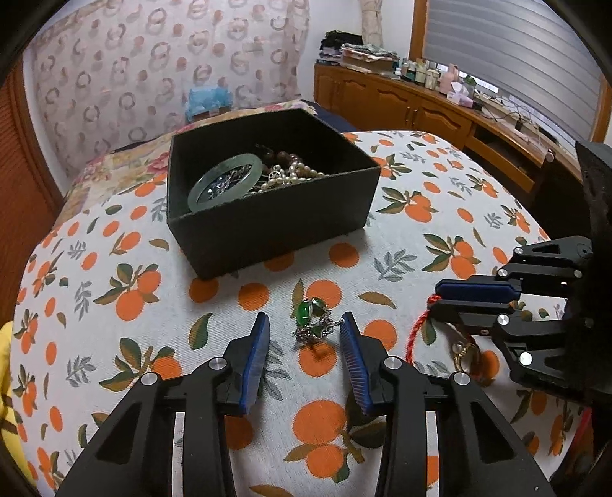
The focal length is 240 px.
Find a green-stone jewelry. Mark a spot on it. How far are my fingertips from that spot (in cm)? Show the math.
Where the fingertips would meet: pixel (305, 321), depth: about 13.1 cm
Green-stone jewelry: pixel (314, 319), depth: about 12.8 cm
Forward = object depth - fingertip depth = 12.8 - 13.1 = -0.3 cm
Right of the fingertips: about 0.5 cm
Down from the fingertips: about -0.2 cm
Distance = sqrt(forward^2 + right^2 + down^2) = sqrt((-0.3)^2 + 0.5^2 + (-0.2)^2) = 0.6 cm
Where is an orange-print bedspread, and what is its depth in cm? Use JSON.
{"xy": [420, 229], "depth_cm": 18.4}
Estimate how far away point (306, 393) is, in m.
0.11
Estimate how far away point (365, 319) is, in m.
0.14
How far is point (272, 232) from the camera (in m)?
0.14
